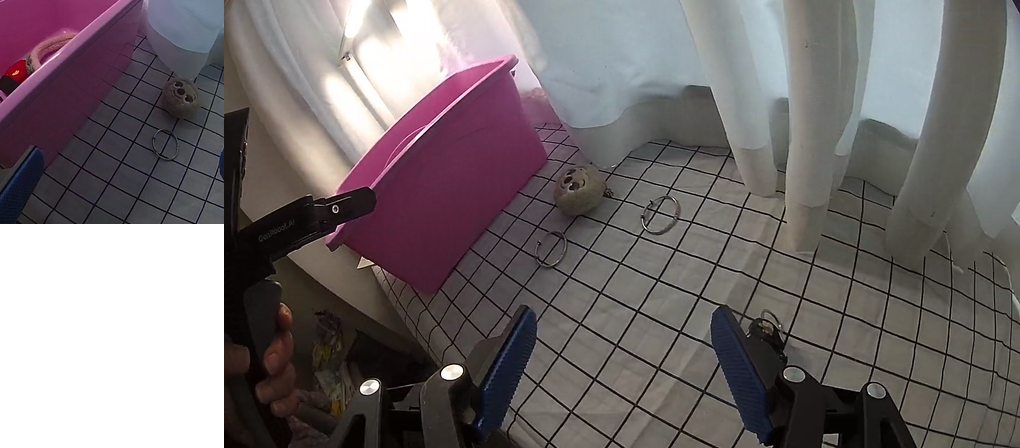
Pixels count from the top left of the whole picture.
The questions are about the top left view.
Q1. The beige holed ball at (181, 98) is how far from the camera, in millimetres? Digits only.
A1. 345

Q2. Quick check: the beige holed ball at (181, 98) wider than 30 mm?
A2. yes

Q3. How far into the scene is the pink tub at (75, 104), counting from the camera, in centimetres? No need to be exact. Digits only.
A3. 28

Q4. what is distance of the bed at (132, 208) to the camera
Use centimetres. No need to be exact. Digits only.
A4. 27

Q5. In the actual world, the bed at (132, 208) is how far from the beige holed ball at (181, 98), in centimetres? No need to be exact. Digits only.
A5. 18

